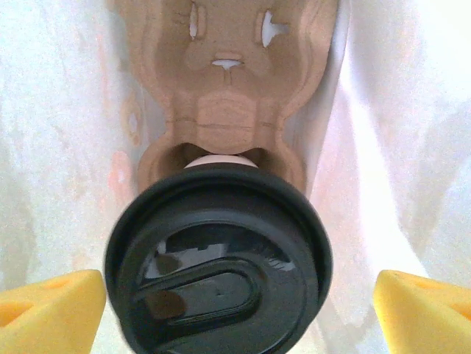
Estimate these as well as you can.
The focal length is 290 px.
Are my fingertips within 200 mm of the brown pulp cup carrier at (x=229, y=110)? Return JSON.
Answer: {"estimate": true}
